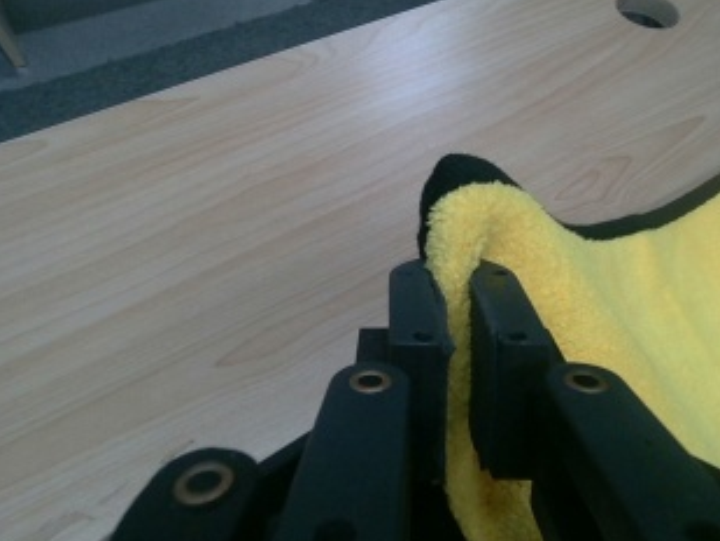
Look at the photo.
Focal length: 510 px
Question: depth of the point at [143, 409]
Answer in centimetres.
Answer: 21.2

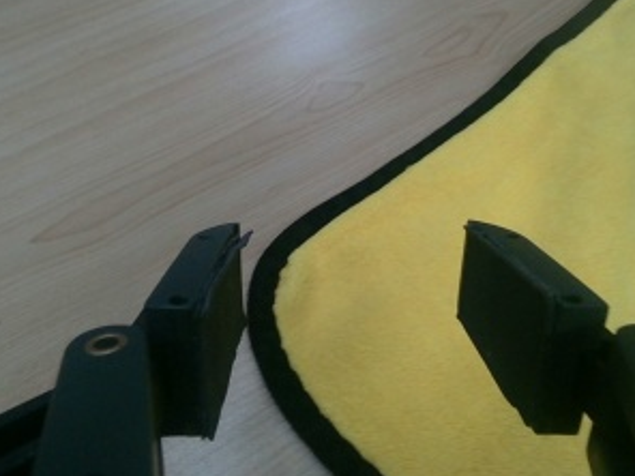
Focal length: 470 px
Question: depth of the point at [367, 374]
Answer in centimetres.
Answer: 15.3

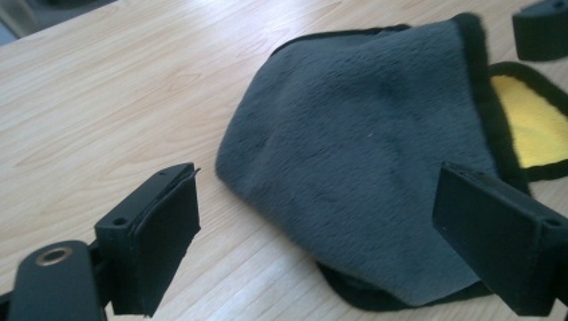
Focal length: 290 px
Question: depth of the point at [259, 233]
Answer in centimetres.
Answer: 17.6

